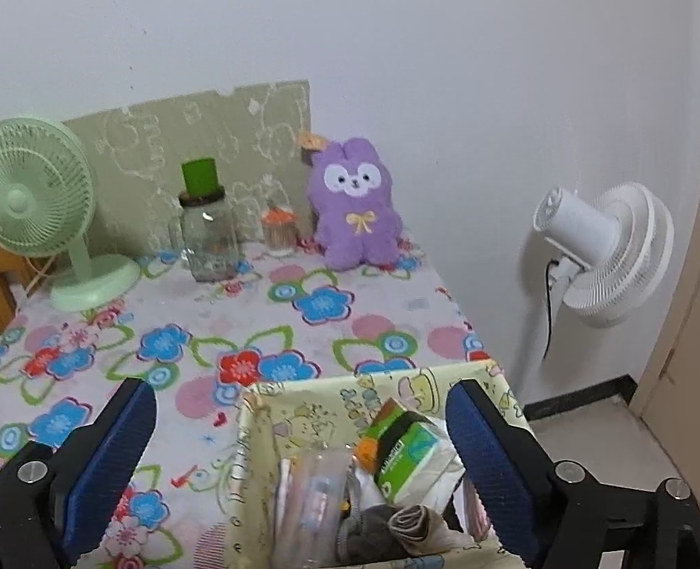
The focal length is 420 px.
Say whether the spot at (605, 264) sits closer to the lens than the spot at (57, 400) does.
No
How far away from the viewer does the spot at (5, 387) sit?
Approx. 40.9 cm
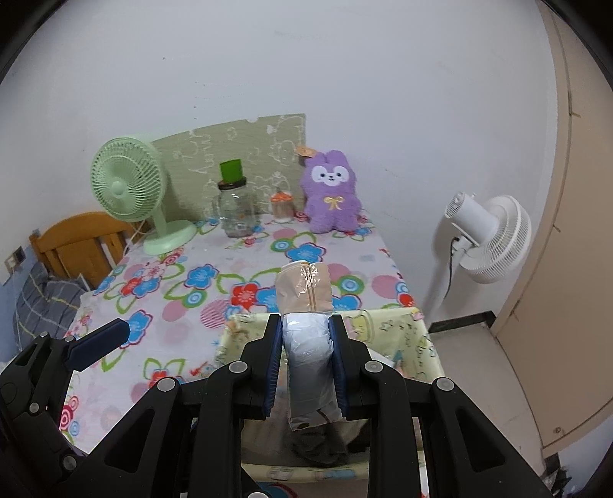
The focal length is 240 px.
Say whether the spot at (467, 357) sits closer to the lens than the spot at (244, 310) does.
No
How far away from the viewer does the spot at (329, 132) sit?
Approx. 56.2 cm
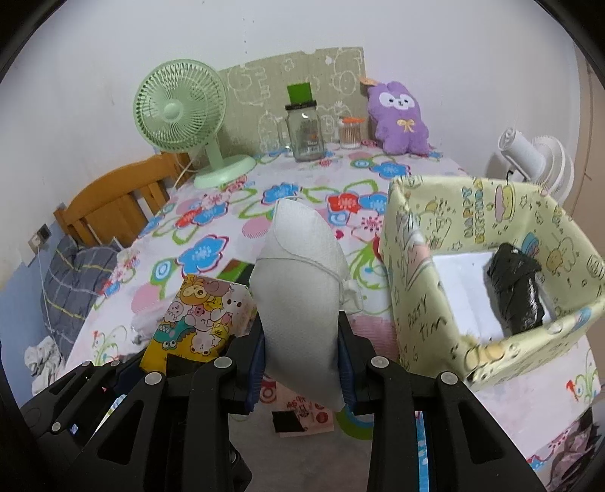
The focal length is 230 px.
Say whether the spot at (427, 189) sits closer to the lens than the spot at (486, 351) does.
No
How far away from the viewer does the spot at (445, 273) sit?
Approx. 20.4 cm
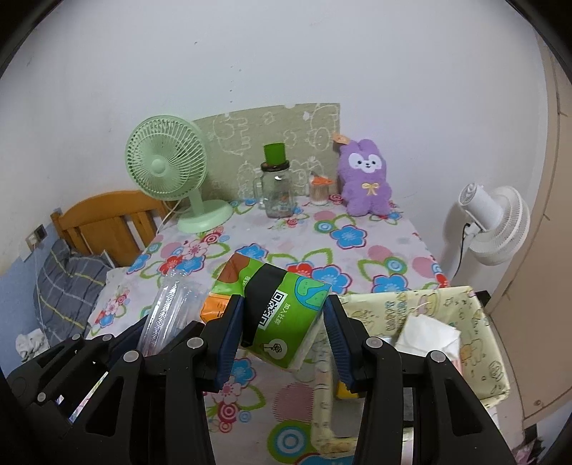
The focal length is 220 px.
Say whether the spot at (254, 415) sits closer to the lens than the spot at (379, 286) does.
Yes
How far away from the viewer does the spot at (342, 300) sit?
Approx. 21.9 cm
